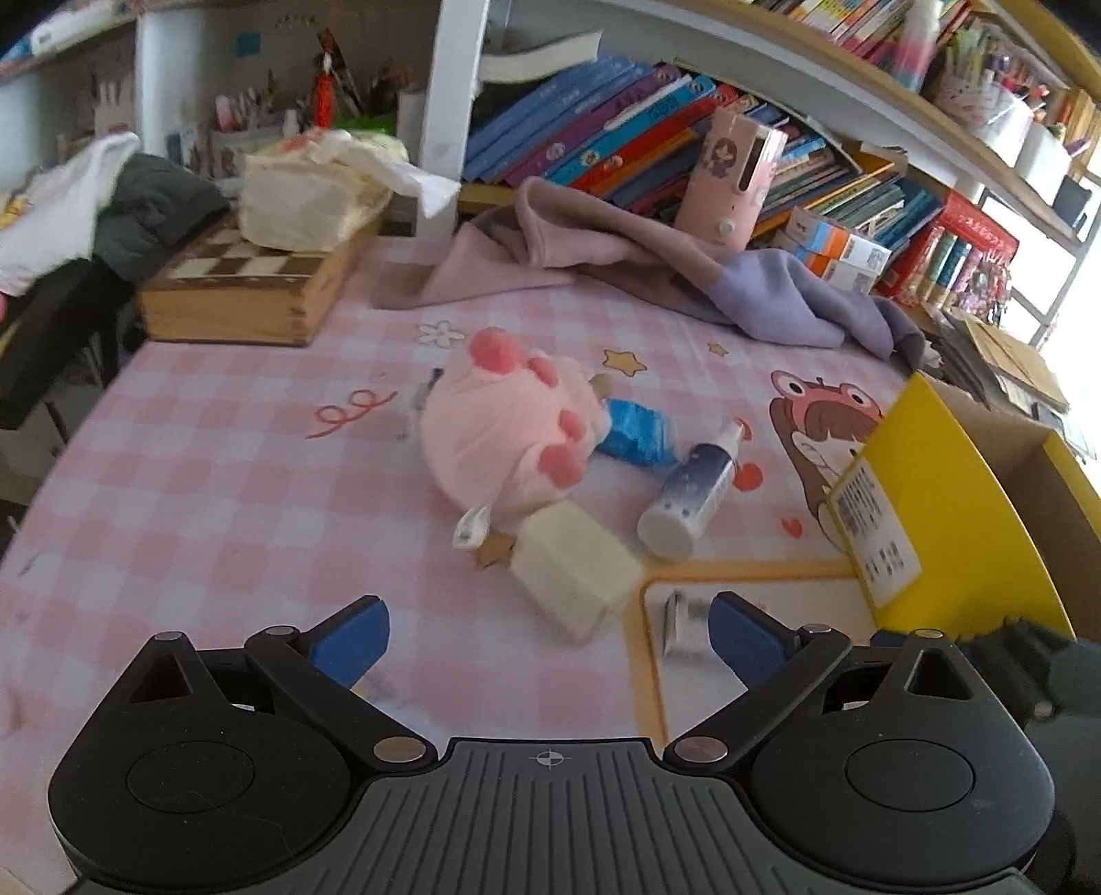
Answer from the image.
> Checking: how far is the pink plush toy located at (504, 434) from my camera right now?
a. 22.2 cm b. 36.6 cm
a
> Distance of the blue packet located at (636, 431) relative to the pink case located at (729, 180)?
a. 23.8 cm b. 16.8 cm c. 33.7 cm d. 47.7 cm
c
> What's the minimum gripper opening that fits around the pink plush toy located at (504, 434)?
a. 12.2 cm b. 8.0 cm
b
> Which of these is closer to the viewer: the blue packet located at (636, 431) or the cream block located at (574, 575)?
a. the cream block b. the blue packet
a
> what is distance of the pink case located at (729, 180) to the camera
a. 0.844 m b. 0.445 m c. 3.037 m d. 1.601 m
b
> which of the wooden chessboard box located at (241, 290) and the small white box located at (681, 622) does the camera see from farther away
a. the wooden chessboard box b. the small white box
a
